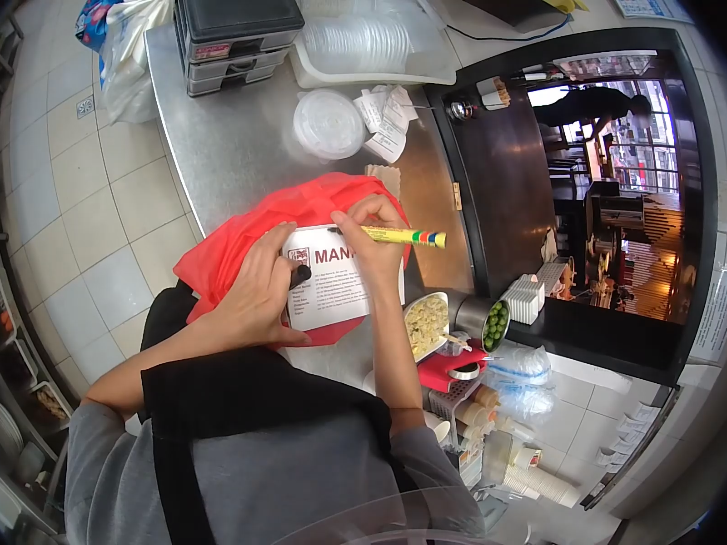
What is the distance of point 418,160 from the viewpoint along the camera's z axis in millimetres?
623

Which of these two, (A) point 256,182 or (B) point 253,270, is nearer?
(B) point 253,270

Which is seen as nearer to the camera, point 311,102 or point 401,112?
point 311,102

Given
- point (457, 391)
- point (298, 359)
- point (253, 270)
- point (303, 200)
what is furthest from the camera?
point (457, 391)

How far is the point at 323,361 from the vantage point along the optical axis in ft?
1.78

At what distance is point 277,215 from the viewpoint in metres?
0.38

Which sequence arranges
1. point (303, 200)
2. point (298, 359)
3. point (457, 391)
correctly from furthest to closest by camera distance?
point (457, 391) > point (298, 359) > point (303, 200)

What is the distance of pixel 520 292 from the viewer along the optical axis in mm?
768

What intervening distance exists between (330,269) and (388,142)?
331 mm

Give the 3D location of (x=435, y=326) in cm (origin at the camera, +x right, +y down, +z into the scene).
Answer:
(16.6, 12.2, 61.8)

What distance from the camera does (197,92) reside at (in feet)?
1.08

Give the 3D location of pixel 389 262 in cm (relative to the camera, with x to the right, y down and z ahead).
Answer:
(2.9, -1.1, 30.9)

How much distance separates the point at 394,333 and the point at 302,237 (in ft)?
0.54

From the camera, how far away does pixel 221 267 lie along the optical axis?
0.34 metres

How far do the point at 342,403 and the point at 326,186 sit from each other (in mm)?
304

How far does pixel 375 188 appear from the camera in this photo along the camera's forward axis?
0.42m

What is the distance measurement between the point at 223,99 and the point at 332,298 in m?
0.39

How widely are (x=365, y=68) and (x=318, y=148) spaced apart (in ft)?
0.58

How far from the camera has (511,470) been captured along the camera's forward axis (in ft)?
2.96

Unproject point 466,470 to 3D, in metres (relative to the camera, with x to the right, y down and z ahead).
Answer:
(0.447, 0.824, 0.896)

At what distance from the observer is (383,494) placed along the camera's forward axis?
17.3 cm

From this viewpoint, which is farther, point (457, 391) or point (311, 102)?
point (457, 391)

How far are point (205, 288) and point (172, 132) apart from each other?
27.3 cm
